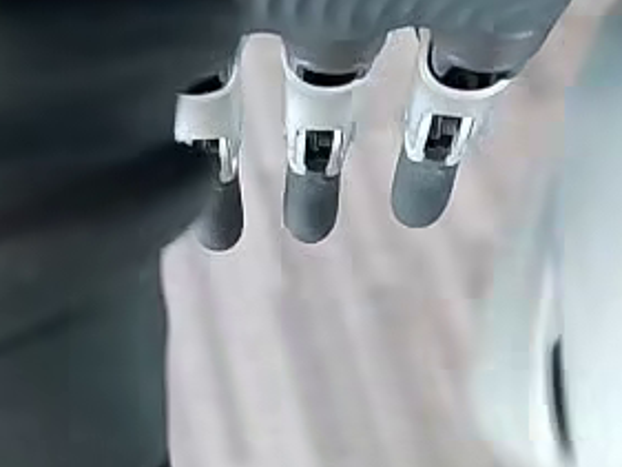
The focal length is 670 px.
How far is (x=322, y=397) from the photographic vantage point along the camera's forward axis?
66.3cm

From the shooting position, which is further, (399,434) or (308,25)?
(399,434)

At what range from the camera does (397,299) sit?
65.4cm

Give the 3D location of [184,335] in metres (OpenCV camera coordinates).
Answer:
(-0.147, 0.119, 0.762)

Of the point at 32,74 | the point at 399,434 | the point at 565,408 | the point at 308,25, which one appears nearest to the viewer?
the point at 32,74

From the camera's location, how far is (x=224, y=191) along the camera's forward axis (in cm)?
16.8

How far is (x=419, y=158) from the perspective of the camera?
6.93 inches

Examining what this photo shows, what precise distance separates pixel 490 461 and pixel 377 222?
0.25 metres

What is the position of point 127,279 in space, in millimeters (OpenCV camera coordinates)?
(-17, 4, 60)

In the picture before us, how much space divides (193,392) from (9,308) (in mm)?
714

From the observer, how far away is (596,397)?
4.71 inches

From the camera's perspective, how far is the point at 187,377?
746 mm

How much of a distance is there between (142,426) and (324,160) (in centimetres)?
11.6

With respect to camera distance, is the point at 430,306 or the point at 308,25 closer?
the point at 308,25

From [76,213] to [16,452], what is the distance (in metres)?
0.02

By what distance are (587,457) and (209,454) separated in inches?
24.93

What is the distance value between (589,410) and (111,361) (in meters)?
0.09

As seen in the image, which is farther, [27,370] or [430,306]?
[430,306]

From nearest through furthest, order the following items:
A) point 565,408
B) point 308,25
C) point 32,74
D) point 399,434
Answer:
1. point 32,74
2. point 308,25
3. point 565,408
4. point 399,434

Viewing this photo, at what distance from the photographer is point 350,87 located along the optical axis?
155 millimetres

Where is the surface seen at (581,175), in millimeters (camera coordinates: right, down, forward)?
(46, -10, 121)

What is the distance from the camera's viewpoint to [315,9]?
9.0 centimetres

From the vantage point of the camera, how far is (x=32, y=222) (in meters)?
0.05
